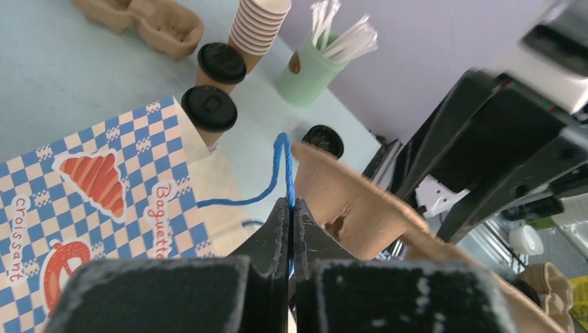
### What would you say the width of the black lid at x=221, y=60 is?
approximately 8.9 cm

### What distance is the black lid at x=221, y=60 from the camera at?
approximately 52.6 cm

### Can you measure the black lid at x=221, y=60 to the brown pulp cup carrier at x=168, y=26?
approximately 16.8 cm

